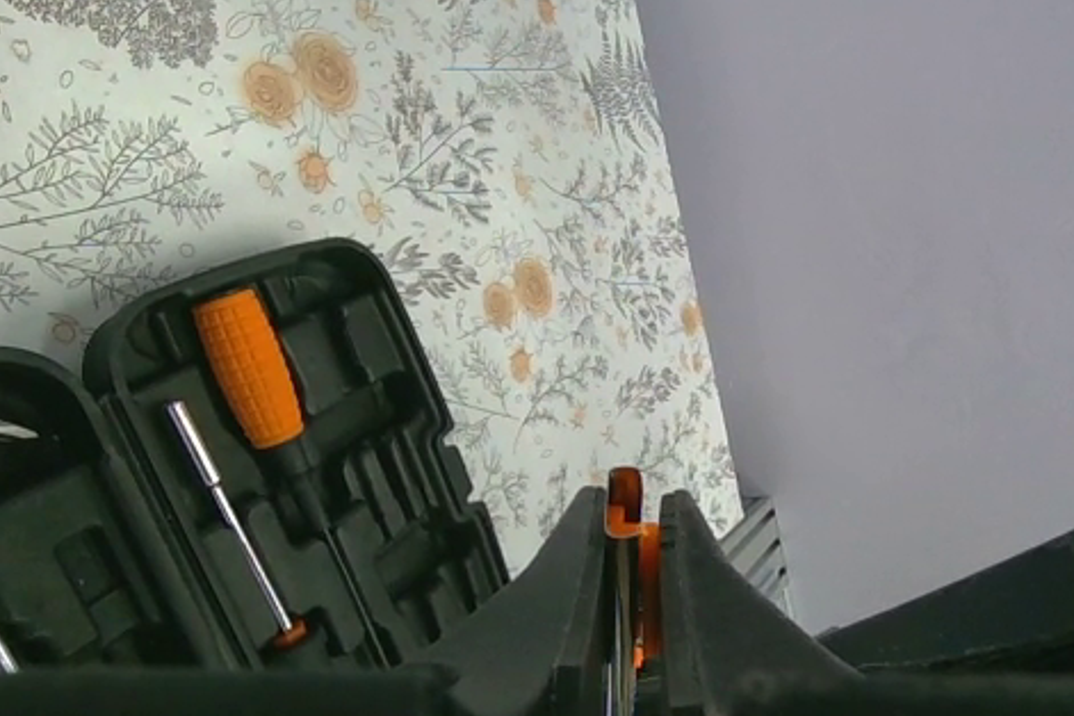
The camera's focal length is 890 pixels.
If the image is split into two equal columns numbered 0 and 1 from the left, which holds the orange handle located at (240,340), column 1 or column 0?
column 0

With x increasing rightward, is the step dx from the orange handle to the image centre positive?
yes

